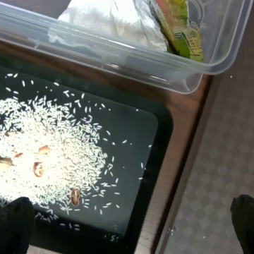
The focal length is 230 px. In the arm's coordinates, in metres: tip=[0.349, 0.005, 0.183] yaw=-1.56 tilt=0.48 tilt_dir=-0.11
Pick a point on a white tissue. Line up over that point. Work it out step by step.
White tissue: at (101, 25)
Spot straight below the gripper: (121, 157)
Error right in the image ≈ -0.025 m
Error up in the image ≈ 0.156 m
Image right, in the arm's axes = (cos(yaw), sin(yaw)) = (cos(-1.56), sin(-1.56)) = (0.011, -1.000)
Image up, in the arm's axes = (-sin(yaw), cos(yaw)) = (1.000, 0.011)
Move = error right × image right + error up × image up = -0.025 × (0.011, -1.000) + 0.156 × (1.000, 0.011) = (0.156, 0.027) m
New position = tip + move = (0.349, 0.005) + (0.156, 0.027) = (0.505, 0.032) m
Distance to move = √(0.156² + 0.027²) = 0.158 m
Lined up to begin with (within 0.02 m)? 0.158 ≥ 0.02, so no
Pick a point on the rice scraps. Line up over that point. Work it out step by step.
Rice scraps: at (31, 155)
Spot straight below the gripper: (121, 157)
Error right in the image ≈ -0.110 m
Error up in the image ≈ 0.001 m
Image right, in the arm's axes = (cos(yaw), sin(yaw)) = (cos(-1.56), sin(-1.56)) = (0.011, -1.000)
Image up, in the arm's axes = (-sin(yaw), cos(yaw)) = (1.000, 0.011)
Move = error right × image right + error up × image up = -0.110 × (0.011, -1.000) + 0.001 × (1.000, 0.011) = (0.000, 0.110) m
New position = tip + move = (0.349, 0.005) + (0.000, 0.110) = (0.349, 0.115) m
Distance to move = √(0.000² + 0.110²) = 0.110 m
Lined up to begin with (within 0.02 m)? 0.110 ≥ 0.02, so no
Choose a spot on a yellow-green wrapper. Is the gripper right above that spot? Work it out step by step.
Yellow-green wrapper: at (182, 32)
Spot straight below the gripper: (121, 157)
Error right in the image ≈ 0.058 m
Error up in the image ≈ 0.132 m
Image right, in the arm's axes = (cos(yaw), sin(yaw)) = (cos(-1.56), sin(-1.56)) = (0.011, -1.000)
Image up, in the arm's axes = (-sin(yaw), cos(yaw)) = (1.000, 0.011)
Move = error right × image right + error up × image up = 0.058 × (0.011, -1.000) + 0.132 × (1.000, 0.011) = (0.133, -0.057) m
New position = tip + move = (0.349, 0.005) + (0.133, -0.057) = (0.482, -0.052) m
Distance to move = √(0.133² + (-0.057)²) = 0.145 m
Lined up (within 0.02 m)? 0.145 ≥ 0.02, so no
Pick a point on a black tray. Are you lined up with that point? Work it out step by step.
Black tray: at (164, 144)
Spot straight below the gripper: (121, 157)
Error right in the image ≈ 0.051 m
Error up in the image ≈ 0.017 m
Image right, in the arm's axes = (cos(yaw), sin(yaw)) = (cos(-1.56), sin(-1.56)) = (0.011, -1.000)
Image up, in the arm's axes = (-sin(yaw), cos(yaw)) = (1.000, 0.011)
Move = error right × image right + error up × image up = 0.051 × (0.011, -1.000) + 0.017 × (1.000, 0.011) = (0.018, -0.051) m
New position = tip + move = (0.349, 0.005) + (0.018, -0.051) = (0.367, -0.046) m
Distance to move = √(0.018² + (-0.051)²) = 0.054 m
Lined up (within 0.02 m)? 0.054 ≥ 0.02, so no
